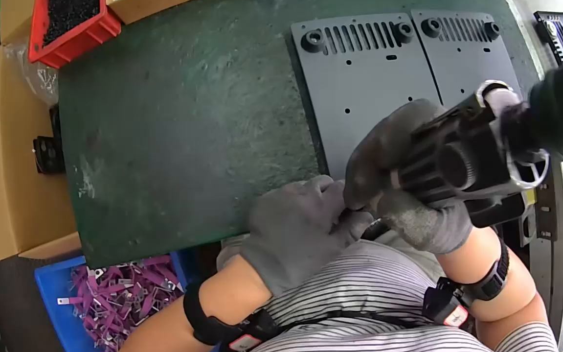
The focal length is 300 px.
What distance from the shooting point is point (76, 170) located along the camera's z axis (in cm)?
31.9

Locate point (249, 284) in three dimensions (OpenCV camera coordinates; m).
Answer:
(-0.029, 0.098, 0.260)

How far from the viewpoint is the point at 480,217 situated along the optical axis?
0.111 m

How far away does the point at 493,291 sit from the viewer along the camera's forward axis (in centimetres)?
21.9

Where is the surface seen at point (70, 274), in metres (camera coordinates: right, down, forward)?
(-0.565, 0.249, 0.627)

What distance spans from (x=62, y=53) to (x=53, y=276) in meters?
0.541

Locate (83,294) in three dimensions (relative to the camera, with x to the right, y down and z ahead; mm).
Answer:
(-504, 287, 597)

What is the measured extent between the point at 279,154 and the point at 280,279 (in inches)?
5.12

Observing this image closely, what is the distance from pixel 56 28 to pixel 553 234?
2.818 ft

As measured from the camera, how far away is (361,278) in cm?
33.7

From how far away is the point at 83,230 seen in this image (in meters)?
0.319

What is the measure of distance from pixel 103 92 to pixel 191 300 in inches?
10.91

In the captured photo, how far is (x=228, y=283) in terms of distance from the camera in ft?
0.870

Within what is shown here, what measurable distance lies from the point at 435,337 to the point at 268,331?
0.174 metres

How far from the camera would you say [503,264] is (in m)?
0.221

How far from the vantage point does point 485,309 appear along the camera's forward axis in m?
0.235

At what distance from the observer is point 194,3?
33.0 centimetres
